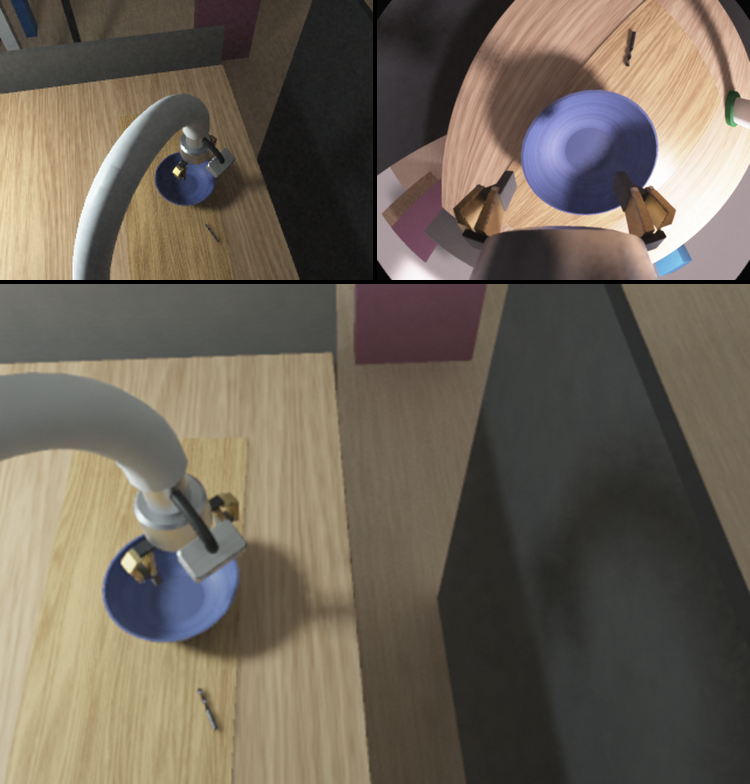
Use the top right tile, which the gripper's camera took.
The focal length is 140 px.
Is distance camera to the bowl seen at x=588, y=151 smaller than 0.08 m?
No
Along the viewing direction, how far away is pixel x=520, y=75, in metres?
Its depth is about 0.168 m.
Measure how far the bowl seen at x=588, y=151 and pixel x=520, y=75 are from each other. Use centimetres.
Around 14.2 cm.
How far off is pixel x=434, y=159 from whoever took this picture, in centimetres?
About 135.9 cm from the camera.
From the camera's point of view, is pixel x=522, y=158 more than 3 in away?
Yes
